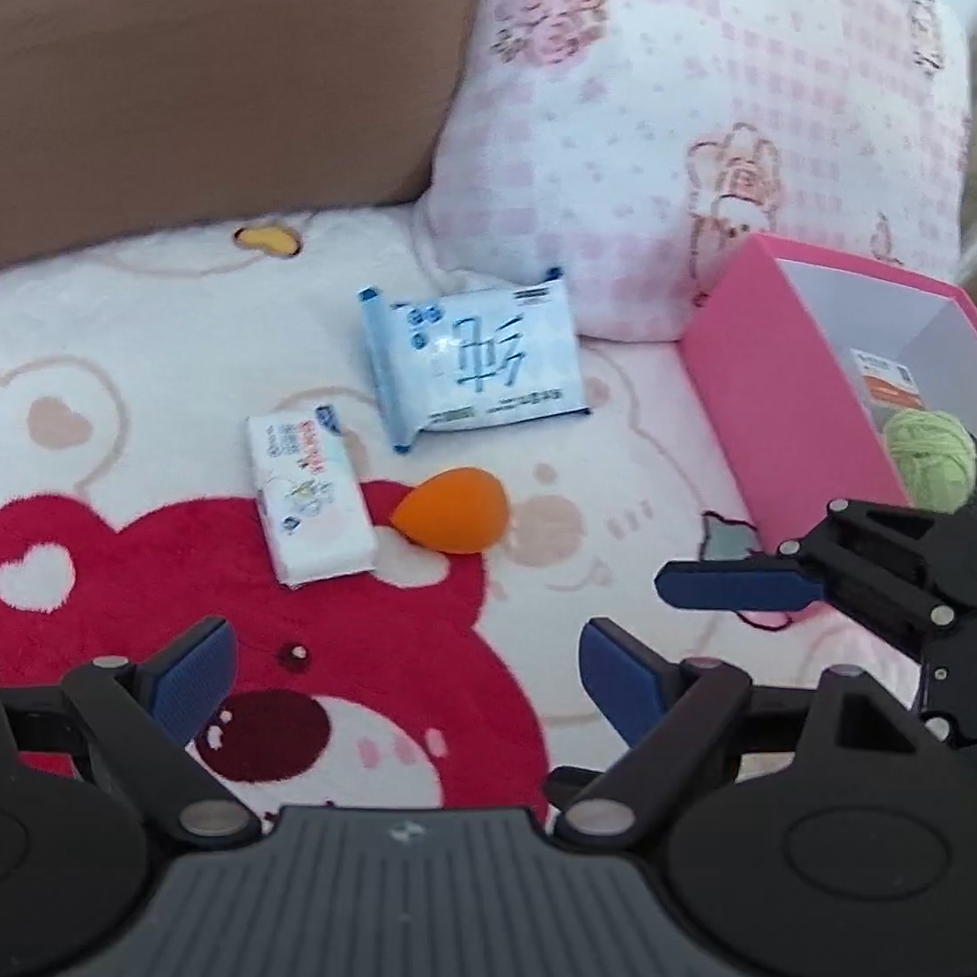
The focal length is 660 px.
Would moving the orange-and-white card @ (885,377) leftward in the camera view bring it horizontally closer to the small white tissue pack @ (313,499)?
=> yes
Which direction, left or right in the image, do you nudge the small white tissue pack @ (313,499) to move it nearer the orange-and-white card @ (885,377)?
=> right
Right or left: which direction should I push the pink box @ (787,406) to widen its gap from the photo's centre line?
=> right
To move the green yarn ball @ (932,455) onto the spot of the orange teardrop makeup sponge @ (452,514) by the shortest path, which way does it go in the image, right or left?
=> left
